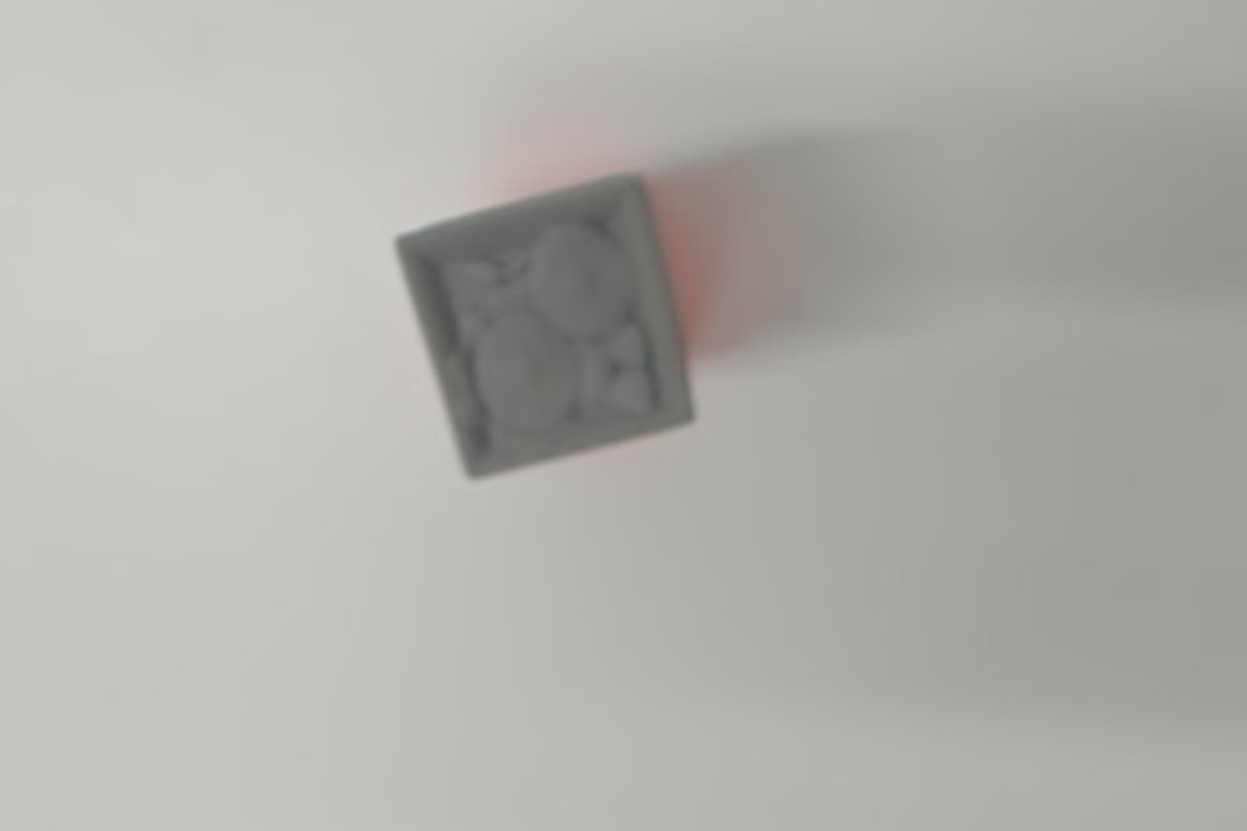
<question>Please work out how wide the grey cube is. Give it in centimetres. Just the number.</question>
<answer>5.5</answer>
